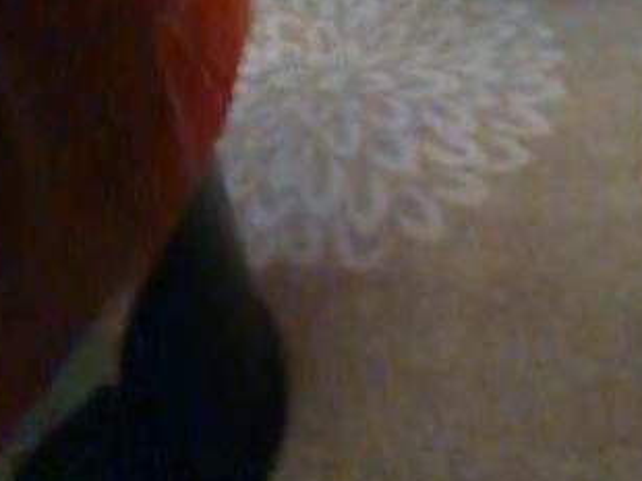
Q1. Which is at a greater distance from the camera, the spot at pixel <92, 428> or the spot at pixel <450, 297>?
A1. spot at pixel <450, 297>

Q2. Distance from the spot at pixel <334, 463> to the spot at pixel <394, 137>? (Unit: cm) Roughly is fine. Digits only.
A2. 28

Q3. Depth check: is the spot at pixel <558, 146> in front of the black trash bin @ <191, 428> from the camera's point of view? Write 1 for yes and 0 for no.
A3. 0

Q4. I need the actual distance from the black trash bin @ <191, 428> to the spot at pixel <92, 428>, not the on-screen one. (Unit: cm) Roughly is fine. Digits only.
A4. 5

